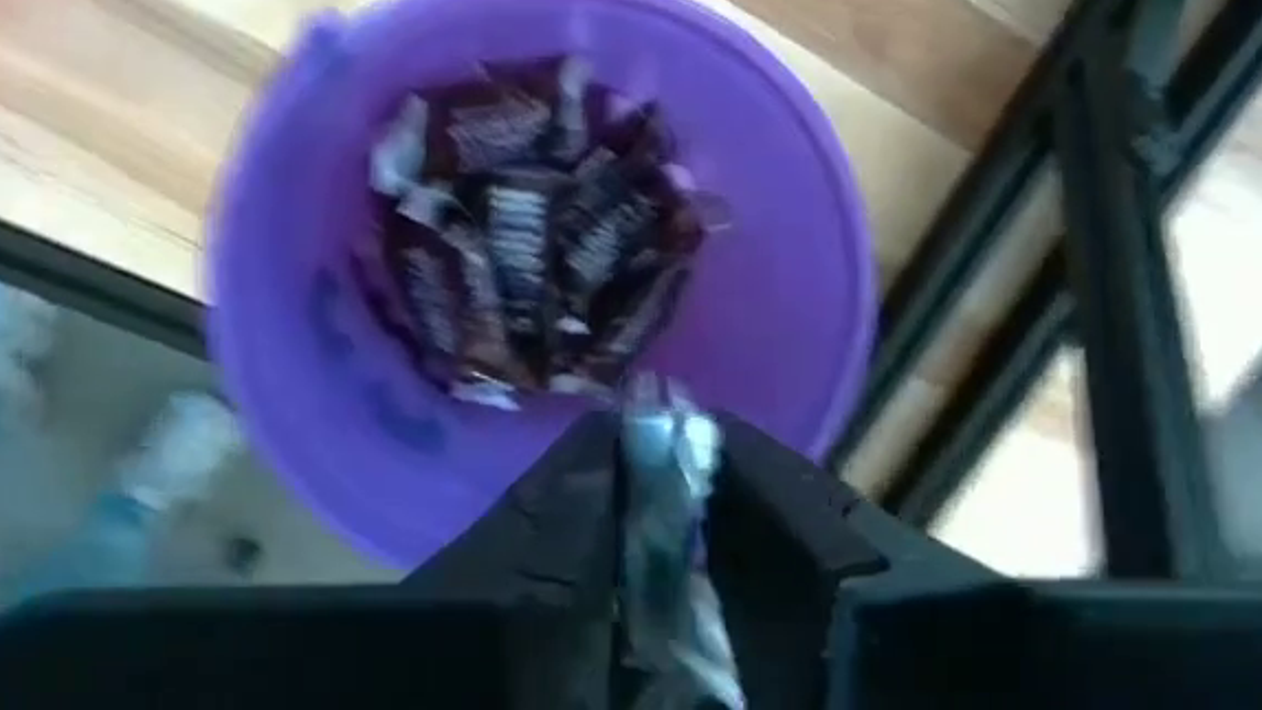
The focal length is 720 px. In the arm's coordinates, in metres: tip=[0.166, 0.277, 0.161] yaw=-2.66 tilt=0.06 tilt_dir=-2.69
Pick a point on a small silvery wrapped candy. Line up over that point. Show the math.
Small silvery wrapped candy: at (665, 447)
Spot straight below the gripper: (668, 436)
Offset right in the picture ≈ -0.004 m
Offset up in the picture ≈ 0.010 m
Picture right, in the arm's axes = (cos(yaw), sin(yaw)) = (cos(-2.66), sin(-2.66)) = (-0.886, -0.463)
Picture up, in the arm's axes = (-sin(yaw), cos(yaw)) = (0.463, -0.886)
Move = offset right * picture right + offset up * picture up = -0.004 * (-0.886, -0.463) + 0.010 * (0.463, -0.886) = (0.008, -0.007) m
Target = tip + move = (0.166, 0.277) + (0.008, -0.007) = (0.174, 0.270) m
Distance to move = sqrt(0.008^2 + (-0.007)^2) = 0.011 m
Lined up before moving (within 0.02 m)? 0.011 < 0.02, so yes
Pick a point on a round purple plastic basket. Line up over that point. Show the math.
Round purple plastic basket: at (300, 359)
Spot straight below the gripper: (668, 436)
Offset right in the picture ≈ -0.083 m
Offset up in the picture ≈ -0.018 m, after correcting for the viewing angle (in raw pixels, the point is above the landing spot)
Picture right, in the arm's axes = (cos(yaw), sin(yaw)) = (cos(-2.66), sin(-2.66)) = (-0.886, -0.463)
Picture up, in the arm's axes = (-sin(yaw), cos(yaw)) = (0.463, -0.886)
Move = offset right * picture right + offset up * picture up = -0.083 * (-0.886, -0.463) + (-0.018) * (0.463, -0.886) = (0.065, 0.054) m
Target = tip + move = (0.166, 0.277) + (0.065, 0.054) = (0.231, 0.331) m
Distance to move = sqrt(0.065^2 + 0.054^2) = 0.085 m
Lined up before moving (within 0.02 m)? 0.085 >= 0.02, so no
